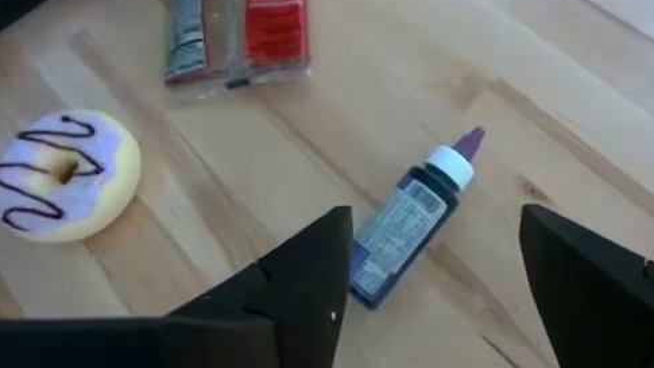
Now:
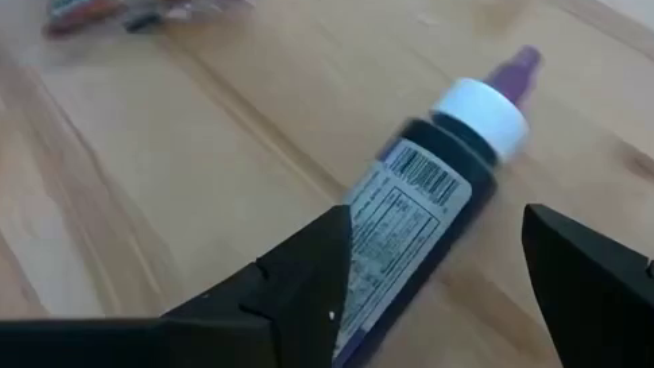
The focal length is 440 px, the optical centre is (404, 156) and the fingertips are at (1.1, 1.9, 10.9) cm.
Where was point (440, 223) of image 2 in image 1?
[431, 222]
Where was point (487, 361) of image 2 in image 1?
[447, 291]
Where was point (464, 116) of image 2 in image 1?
[442, 166]
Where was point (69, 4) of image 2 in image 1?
[188, 68]
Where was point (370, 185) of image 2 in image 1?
[398, 202]
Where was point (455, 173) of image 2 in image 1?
[438, 197]
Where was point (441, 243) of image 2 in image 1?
[430, 232]
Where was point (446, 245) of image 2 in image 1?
[432, 233]
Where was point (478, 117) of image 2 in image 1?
[449, 168]
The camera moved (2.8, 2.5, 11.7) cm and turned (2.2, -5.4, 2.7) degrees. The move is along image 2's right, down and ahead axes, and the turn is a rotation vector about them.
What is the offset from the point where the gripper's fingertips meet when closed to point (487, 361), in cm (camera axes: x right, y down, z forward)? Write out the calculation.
Match in image 1: (447, 291)
Lens distortion: small
Without the rotation = (447, 291) rotated by (-2.2, 5.4, -2.7) degrees = (497, 309)
Shift in y = 309 - 361 = -52 px
Pixels from centre = 309 - 156 = 153 px
Depth = (focal length * move down - pixels from centre * move ahead) / shift = (440 * 2.5 - 153 * 11.7) / (-52) = (1100 - 1790.1) / (-52) = -690.1 / (-52) = 13.3 cm
Right of the camera = (x - centre x) * depth / focal length = (487 - 404) * 13.3 / 440 = 2.5 cm
Down from the camera = (y - centre y) * depth / focal length = (361 - 156) * 13.3 / 440 = 6.2 cm
From the fingertips = (right, down, depth) - fingertips = (2.5, 6.2, 13.3) - (1.1, 1.9, 10.9) = (1.4, 4.3, 2.4) cm
Is that point where the fingertips would close? no
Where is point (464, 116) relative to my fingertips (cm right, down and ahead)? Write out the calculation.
Match in image 1: (442, 166)
Lens distortion: small
Without the rotation = (442, 166) rotated by (-2.2, 5.4, -2.7) degrees = (485, 180)
Shift in y = 180 - 116 = 64 px
Pixels from centre = 180 - 156 = 24 px
Depth = (focal length * move down - pixels from centre * move ahead) / shift = (440 * 2.5 - 24 * 11.7) / 64 = (1100 - 280.8) / 64 = 819.2 / 64 = 12.8 cm
Right of the camera = (x - centre x) * depth / focal length = (464 - 404) * 12.8 / 440 = 1.7 cm
Down from the camera = (y - centre y) * depth / focal length = (116 - 156) * 12.8 / 440 = -1.2 cm
From the fingertips = (right, down, depth) - fingertips = (1.7, -1.2, 12.8) - (1.1, 1.9, 10.9) = (0.6, -3.1, 1.9) cm
Is that point where the fingertips would close? no
